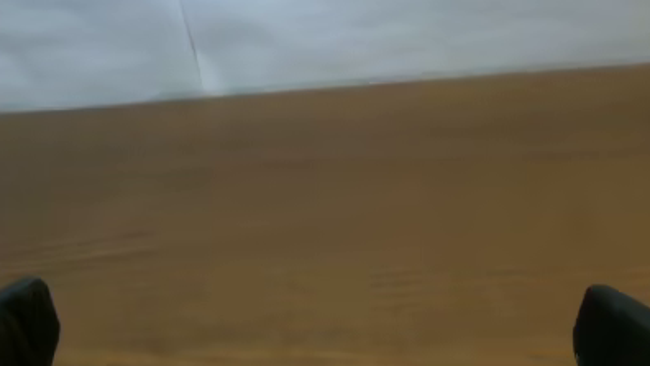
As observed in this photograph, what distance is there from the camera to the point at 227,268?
428 millimetres

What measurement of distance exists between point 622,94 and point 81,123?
2.087 ft

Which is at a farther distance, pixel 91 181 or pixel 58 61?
pixel 58 61

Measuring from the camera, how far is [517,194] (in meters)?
0.458

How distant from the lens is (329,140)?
0.567 metres

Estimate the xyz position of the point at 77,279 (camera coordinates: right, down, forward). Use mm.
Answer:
(-201, 78, 437)

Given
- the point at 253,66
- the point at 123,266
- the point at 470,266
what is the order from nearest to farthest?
1. the point at 470,266
2. the point at 123,266
3. the point at 253,66

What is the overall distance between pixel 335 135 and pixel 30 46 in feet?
1.372

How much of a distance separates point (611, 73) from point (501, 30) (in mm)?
135

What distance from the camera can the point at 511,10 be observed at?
0.596 meters

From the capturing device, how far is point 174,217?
49.0cm

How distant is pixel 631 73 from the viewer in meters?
0.607

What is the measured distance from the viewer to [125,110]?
0.689 metres

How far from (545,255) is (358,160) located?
197mm

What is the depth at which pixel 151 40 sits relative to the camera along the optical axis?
0.648 metres

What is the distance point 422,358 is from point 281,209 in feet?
0.633

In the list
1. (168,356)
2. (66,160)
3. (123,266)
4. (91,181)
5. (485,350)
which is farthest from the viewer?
(66,160)

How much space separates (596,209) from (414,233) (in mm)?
146

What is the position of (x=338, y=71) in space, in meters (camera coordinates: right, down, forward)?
(0.017, -0.138, 0.655)

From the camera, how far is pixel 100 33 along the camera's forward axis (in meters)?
0.649

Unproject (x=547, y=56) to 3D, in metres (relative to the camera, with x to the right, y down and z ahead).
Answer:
(0.261, -0.149, 0.625)

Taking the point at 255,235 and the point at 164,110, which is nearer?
the point at 255,235

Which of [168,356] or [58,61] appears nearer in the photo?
[168,356]
